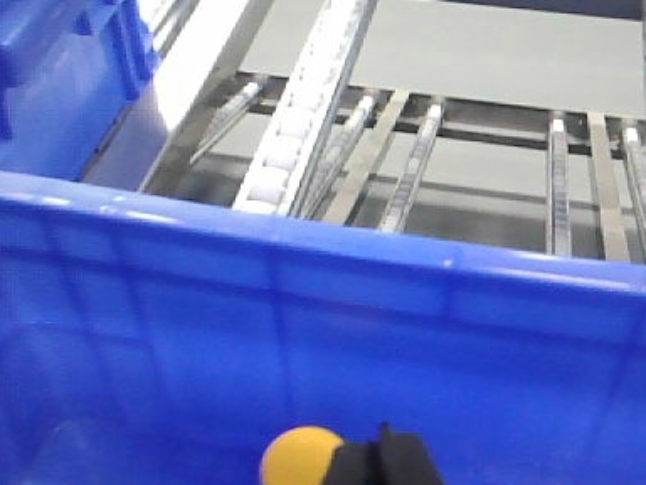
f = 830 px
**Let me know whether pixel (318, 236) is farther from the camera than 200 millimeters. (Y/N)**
Y

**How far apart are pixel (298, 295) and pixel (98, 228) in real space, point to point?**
Around 82 millimeters

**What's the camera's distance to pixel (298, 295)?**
Around 329 millimeters

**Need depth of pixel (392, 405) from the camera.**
Around 369 millimeters

